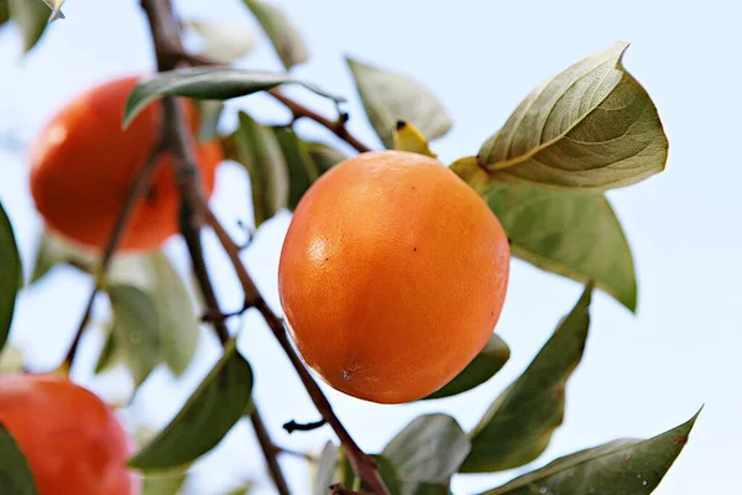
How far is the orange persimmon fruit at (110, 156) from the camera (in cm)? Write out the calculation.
Edges: (29, 160), (221, 160)
Physical span ≈ 7.5 cm
Apparent span = 221 − 29 = 192 px
Focal length ≈ 2370 px
Distance = focal length × physical span / apparent span = 2370 × 7.5 / 192 = 92.6 cm
